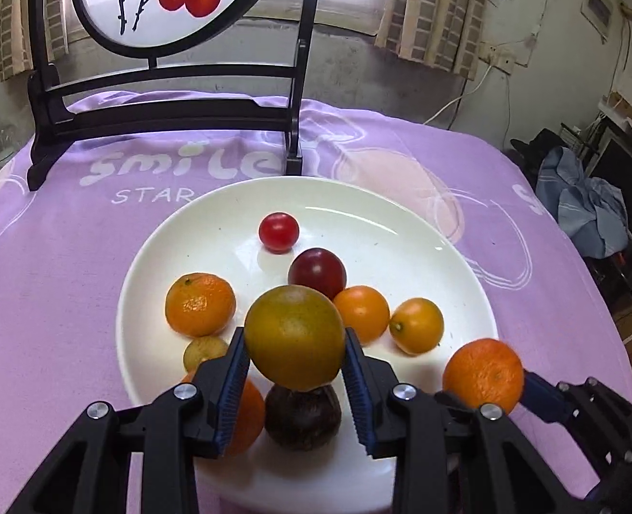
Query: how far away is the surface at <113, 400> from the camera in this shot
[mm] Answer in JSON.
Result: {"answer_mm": 133}
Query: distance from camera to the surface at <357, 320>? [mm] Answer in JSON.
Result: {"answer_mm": 170}
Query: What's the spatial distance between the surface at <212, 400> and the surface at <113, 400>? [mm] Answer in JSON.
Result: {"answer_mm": 118}
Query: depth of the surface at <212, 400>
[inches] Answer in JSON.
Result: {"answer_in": 3.0}
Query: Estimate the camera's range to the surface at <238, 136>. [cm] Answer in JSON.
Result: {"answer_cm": 34.6}
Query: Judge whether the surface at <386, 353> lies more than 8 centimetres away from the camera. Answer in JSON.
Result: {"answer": true}
